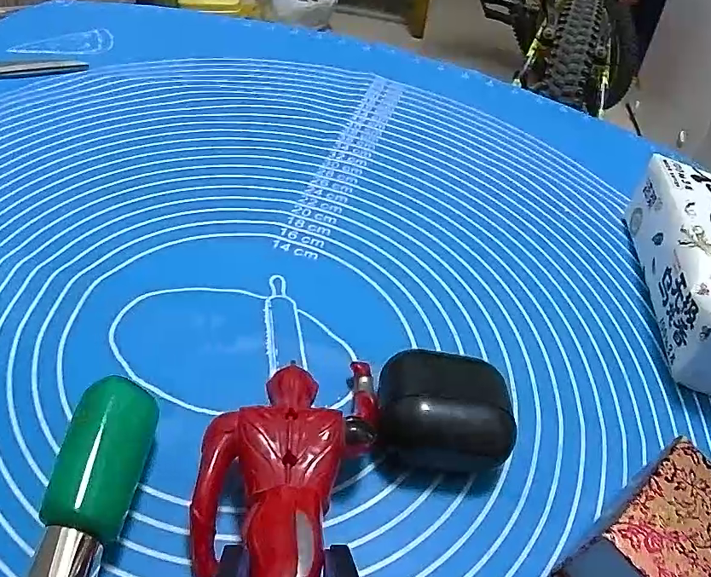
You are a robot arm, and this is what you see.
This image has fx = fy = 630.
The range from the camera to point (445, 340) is 10 in.
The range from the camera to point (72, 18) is 19 in.
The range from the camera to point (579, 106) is 26 in.
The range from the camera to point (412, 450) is 8 in.
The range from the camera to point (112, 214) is 11 in.
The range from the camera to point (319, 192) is 13 in.
